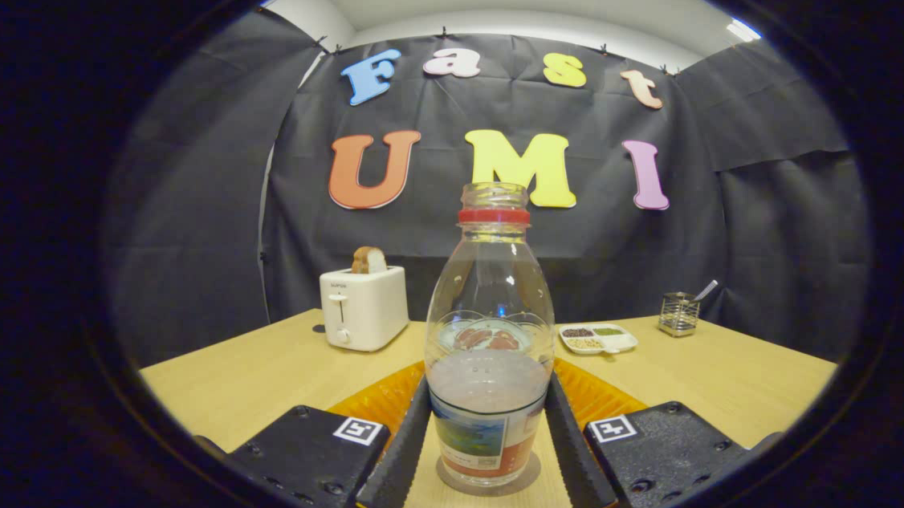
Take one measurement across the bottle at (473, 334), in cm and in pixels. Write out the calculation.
True size ≈ 5.3 cm
Endpoints: (426, 334), (552, 334)
Apparent size = 552 − 426 = 126 px
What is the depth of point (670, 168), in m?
0.772
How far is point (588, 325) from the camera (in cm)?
58.3
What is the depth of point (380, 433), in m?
0.064
